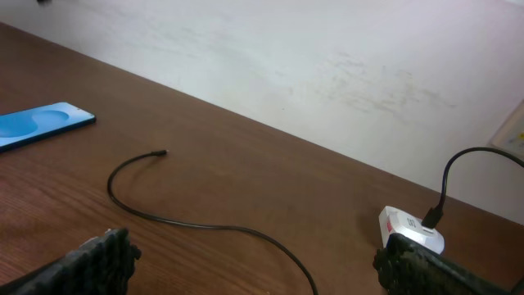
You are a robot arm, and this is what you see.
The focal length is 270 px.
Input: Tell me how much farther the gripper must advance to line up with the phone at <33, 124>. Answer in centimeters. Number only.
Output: 28.6
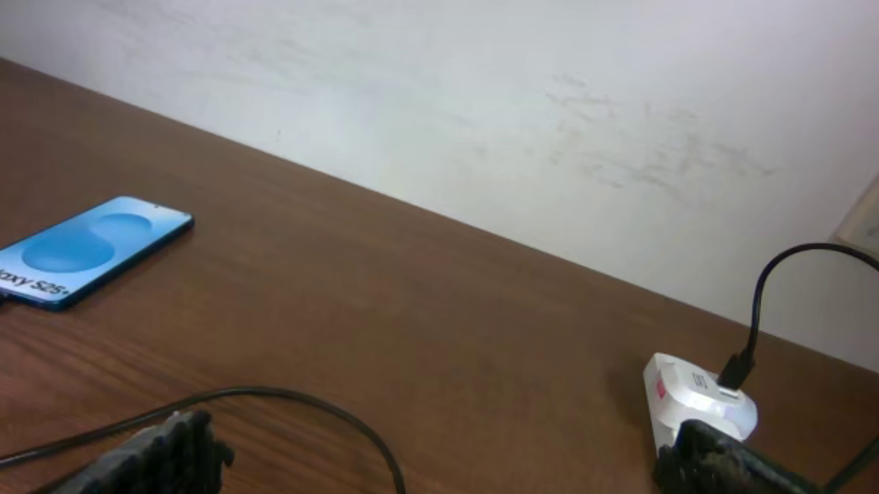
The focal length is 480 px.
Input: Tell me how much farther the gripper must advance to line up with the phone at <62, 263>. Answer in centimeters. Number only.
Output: 24.2
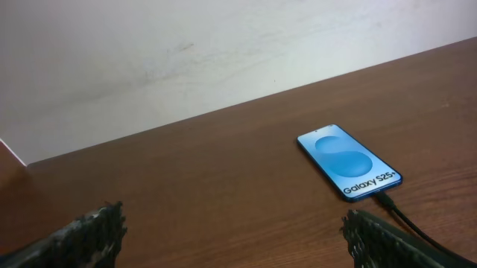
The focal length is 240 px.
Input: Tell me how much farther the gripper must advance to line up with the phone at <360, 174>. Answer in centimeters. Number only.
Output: 18.6
